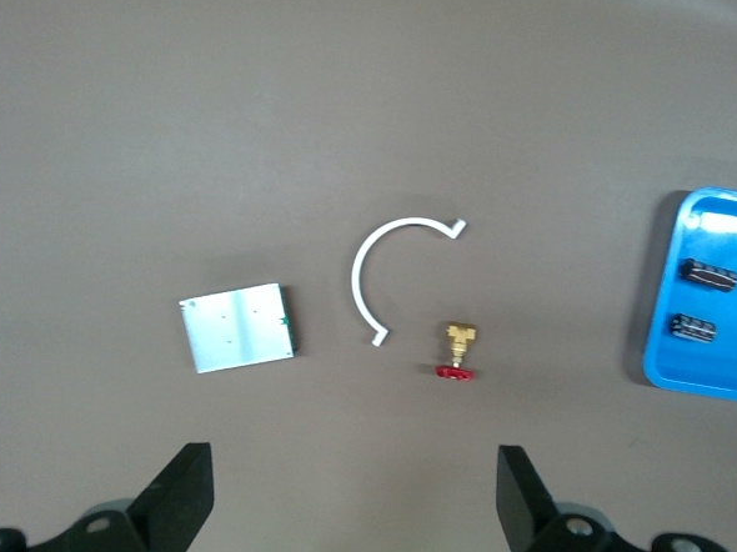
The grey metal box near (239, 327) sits 631mm from the camera.
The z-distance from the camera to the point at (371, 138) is 637mm.
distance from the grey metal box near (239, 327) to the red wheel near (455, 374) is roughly 286mm
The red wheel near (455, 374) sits 619mm from the camera.
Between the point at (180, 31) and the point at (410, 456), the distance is 646mm.
